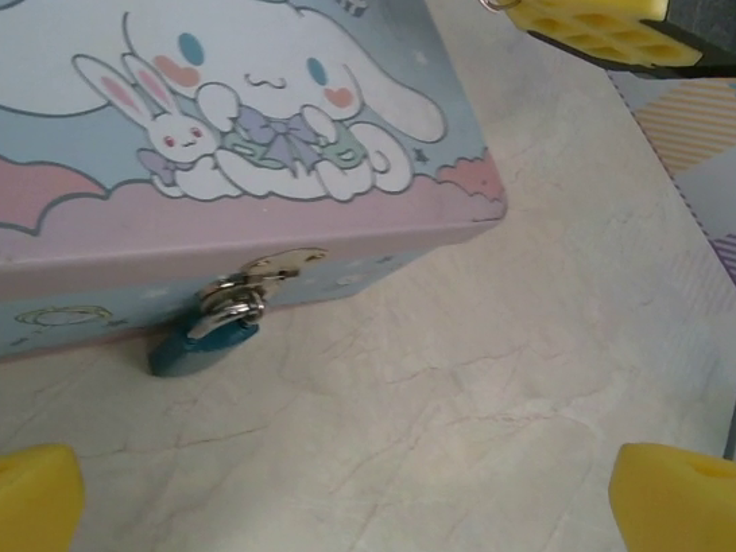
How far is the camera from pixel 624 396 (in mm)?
330

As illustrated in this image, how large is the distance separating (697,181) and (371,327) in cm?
56.6

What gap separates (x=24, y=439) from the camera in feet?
0.42

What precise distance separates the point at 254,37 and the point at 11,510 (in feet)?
0.35

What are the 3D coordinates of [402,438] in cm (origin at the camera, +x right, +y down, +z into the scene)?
(1.3, 6.3, 20.5)

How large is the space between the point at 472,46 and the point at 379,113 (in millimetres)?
278

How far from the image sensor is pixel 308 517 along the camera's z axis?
168mm

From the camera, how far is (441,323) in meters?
0.25

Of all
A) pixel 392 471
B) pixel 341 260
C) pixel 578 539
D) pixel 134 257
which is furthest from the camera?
pixel 578 539

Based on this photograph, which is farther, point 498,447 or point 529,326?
point 529,326

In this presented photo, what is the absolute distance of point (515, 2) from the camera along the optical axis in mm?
135

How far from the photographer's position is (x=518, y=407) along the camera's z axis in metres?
0.26

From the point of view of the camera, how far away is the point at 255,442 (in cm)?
16.6

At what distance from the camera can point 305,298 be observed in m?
0.19

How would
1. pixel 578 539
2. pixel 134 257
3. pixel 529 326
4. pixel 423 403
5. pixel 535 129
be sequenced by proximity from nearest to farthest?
pixel 134 257, pixel 423 403, pixel 578 539, pixel 529 326, pixel 535 129

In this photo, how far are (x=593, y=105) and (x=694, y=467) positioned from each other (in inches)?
19.44

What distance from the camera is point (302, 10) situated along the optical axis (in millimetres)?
140

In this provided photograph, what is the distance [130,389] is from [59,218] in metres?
0.08

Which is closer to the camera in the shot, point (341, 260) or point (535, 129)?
point (341, 260)

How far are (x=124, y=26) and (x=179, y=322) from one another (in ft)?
0.27

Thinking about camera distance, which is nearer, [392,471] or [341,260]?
[341,260]

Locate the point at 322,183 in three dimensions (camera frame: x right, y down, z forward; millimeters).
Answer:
(-10, -21, 121)

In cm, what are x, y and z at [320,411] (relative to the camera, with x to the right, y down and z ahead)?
(-1.7, 4.8, 18.6)
